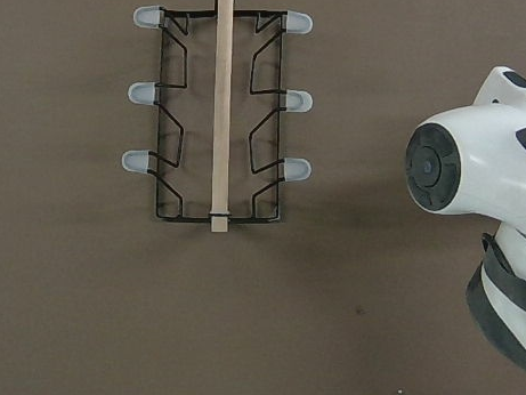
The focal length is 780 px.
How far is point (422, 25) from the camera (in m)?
0.872
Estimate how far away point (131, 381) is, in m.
0.825
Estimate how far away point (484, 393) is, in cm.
82.0
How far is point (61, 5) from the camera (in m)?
0.876
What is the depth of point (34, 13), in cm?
87.5
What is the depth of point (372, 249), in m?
0.842
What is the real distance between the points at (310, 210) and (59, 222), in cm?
27.2
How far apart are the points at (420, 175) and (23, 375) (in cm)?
47.8
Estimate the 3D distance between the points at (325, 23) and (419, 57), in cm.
11.0
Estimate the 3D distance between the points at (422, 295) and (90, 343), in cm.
35.9
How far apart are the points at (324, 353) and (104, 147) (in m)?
0.322
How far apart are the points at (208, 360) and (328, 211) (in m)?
0.203
